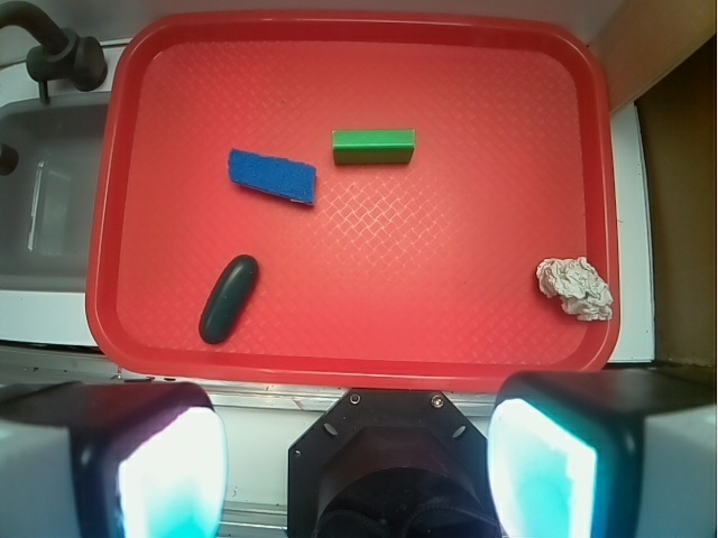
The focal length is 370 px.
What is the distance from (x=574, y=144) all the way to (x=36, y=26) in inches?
18.82

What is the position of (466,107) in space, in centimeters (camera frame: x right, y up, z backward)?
(11.3, 15.1, -32.8)

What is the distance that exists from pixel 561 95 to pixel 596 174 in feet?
0.27

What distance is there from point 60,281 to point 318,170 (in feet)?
0.86

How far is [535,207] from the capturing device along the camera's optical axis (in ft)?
1.04

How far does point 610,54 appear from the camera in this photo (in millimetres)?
301

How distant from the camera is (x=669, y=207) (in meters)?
0.29

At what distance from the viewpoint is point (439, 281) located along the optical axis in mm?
314

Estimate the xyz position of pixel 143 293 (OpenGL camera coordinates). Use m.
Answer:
(-0.173, -0.016, -0.318)

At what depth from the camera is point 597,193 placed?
0.31 metres

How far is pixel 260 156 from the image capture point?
0.32 meters

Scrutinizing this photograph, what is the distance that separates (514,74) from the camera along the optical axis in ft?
1.08

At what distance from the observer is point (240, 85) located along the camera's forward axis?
33.4cm

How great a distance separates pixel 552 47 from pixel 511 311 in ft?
0.81

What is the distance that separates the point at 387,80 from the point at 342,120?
0.06 meters

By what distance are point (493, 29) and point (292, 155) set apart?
214 mm

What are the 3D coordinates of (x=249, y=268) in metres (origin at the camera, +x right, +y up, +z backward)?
(-0.075, 0.005, -0.302)

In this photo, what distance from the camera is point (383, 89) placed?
331 mm
